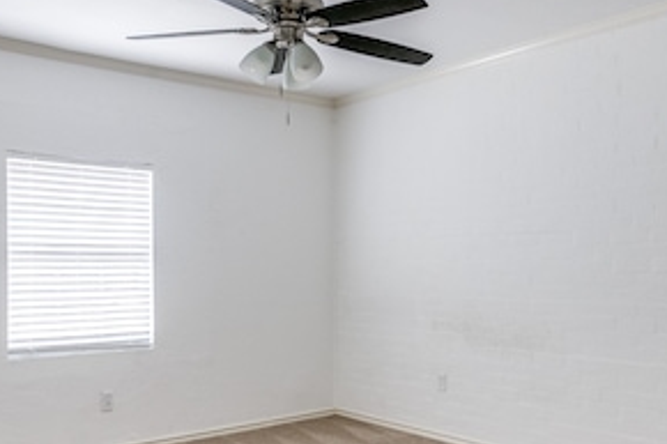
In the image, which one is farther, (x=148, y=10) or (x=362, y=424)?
(x=362, y=424)

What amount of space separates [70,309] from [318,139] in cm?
245

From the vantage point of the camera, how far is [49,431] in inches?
171

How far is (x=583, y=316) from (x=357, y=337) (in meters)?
2.02

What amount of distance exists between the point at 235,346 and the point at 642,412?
2.86 m

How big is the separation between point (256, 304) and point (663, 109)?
3116 mm

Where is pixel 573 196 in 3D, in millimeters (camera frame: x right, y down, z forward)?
(1466, -143, 4280)

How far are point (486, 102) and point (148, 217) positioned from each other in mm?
2471

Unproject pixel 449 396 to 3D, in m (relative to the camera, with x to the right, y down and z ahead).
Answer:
(0.83, 1.26, 4.92)

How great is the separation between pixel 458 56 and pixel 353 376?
8.63ft

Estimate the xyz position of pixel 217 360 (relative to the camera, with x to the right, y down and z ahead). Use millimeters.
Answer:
(-866, 1040, 5148)

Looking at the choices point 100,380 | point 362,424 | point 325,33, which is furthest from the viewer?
point 362,424

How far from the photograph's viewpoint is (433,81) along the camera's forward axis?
5179 millimetres

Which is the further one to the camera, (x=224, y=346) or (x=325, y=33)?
(x=224, y=346)

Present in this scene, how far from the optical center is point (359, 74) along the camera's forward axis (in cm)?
515

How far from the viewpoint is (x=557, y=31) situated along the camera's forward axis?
14.0 ft

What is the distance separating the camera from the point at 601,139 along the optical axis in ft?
13.6

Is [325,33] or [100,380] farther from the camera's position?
[100,380]

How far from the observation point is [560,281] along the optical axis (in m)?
4.31

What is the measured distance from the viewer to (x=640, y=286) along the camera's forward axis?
154 inches

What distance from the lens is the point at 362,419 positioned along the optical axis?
217 inches

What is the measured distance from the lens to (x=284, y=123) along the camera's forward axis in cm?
568

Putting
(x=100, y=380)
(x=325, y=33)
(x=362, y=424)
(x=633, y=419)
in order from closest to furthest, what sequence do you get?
(x=325, y=33) → (x=633, y=419) → (x=100, y=380) → (x=362, y=424)
